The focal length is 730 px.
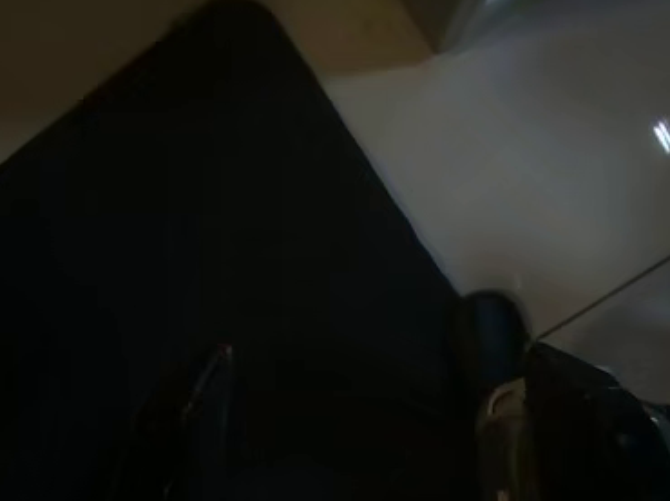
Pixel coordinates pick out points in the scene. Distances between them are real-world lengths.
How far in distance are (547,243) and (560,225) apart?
1.8 centimetres

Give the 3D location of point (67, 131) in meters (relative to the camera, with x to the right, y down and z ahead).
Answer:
(-0.236, -0.105, 0.649)

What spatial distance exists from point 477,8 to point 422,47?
4.44 inches

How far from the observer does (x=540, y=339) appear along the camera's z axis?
0.626 meters

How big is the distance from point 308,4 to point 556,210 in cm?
26.8

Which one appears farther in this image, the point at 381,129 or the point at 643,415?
the point at 381,129

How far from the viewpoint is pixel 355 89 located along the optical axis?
0.618 meters

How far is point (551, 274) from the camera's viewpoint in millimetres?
620

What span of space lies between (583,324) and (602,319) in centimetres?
1.6

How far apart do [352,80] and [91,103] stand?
0.229 meters

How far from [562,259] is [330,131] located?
0.225 metres

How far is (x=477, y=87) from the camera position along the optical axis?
61.0 centimetres

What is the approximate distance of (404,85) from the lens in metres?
0.615

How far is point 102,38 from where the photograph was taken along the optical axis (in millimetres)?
636

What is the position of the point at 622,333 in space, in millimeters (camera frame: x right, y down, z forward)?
(247, 72, 619)

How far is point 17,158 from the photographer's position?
0.660 metres

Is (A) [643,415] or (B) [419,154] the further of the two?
(B) [419,154]

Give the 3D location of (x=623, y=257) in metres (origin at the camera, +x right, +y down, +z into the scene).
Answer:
(0.244, 0.007, 0.612)

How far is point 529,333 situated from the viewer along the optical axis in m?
0.625

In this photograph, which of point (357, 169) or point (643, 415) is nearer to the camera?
point (643, 415)

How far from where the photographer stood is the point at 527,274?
0.621 m
